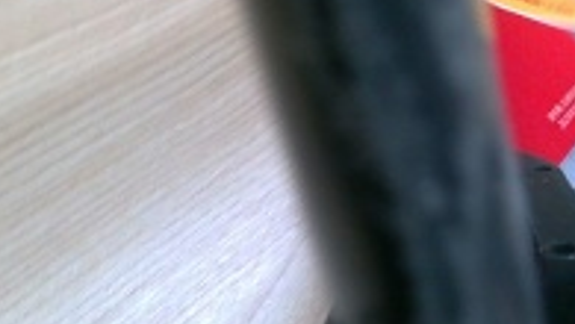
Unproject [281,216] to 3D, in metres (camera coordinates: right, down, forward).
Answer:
(-0.001, 0.014, 0.169)

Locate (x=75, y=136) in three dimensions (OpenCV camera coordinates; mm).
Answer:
(-52, -6, 173)

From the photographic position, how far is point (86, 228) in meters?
0.163

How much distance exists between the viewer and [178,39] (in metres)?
0.188

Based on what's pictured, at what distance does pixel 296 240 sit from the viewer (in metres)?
0.166

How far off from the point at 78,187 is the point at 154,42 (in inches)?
1.81

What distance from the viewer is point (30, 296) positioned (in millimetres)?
156

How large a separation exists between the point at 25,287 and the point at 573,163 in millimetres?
149

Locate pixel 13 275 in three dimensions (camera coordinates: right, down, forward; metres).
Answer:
(-0.060, 0.026, 0.157)

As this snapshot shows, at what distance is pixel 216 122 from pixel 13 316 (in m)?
0.065

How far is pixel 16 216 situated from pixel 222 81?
60 millimetres

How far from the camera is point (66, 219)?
16.4 centimetres

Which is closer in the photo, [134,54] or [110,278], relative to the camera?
[110,278]

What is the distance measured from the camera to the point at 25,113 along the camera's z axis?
0.572ft

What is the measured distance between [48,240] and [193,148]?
40 mm

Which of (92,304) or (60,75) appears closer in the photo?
(92,304)

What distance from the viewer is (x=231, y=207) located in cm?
16.8

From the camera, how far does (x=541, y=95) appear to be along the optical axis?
0.569 feet

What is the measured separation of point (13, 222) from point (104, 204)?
20 mm

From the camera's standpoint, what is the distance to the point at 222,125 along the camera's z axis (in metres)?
0.178
